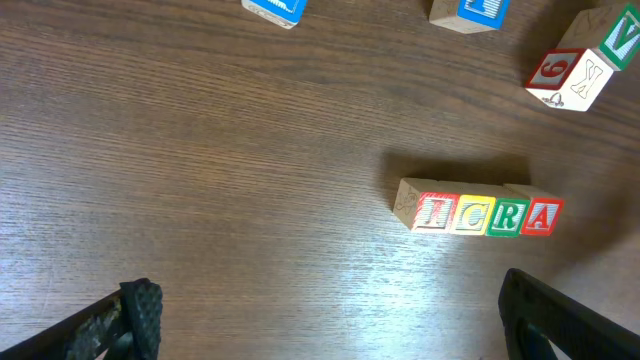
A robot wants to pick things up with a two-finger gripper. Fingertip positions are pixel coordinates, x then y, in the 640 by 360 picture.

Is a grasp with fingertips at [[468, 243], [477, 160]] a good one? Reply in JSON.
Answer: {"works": true}

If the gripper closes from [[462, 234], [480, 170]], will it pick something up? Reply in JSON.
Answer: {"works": true}

